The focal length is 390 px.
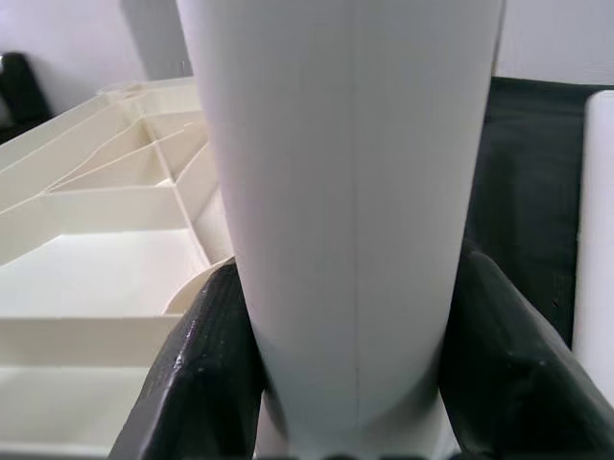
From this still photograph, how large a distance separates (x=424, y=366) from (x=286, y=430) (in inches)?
1.12

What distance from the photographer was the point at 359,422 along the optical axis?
6.6cm

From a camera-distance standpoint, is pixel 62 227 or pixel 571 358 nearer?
pixel 571 358

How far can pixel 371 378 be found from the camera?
0.06 meters

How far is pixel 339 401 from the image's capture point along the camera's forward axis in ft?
0.21

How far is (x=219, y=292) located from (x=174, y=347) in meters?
0.01

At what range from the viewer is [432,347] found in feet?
0.21

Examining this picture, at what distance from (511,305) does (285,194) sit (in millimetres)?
40

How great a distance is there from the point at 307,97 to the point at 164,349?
44 millimetres

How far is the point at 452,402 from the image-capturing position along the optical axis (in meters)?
0.07

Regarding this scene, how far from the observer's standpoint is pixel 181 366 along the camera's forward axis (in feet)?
0.19

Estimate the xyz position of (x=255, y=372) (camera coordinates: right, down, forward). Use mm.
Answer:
(-9, 25, 67)

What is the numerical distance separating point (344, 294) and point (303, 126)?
24mm

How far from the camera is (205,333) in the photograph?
60mm

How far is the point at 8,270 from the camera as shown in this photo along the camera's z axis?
242 millimetres

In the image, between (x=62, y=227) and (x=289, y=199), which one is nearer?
(x=289, y=199)

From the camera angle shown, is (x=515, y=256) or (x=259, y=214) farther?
(x=515, y=256)

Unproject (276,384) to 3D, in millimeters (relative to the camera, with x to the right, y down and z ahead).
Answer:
(-5, 28, 67)

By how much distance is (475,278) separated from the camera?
0.07 meters

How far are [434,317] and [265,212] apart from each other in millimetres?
31

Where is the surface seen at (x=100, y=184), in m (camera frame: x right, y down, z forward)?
(-0.167, -0.033, 0.311)
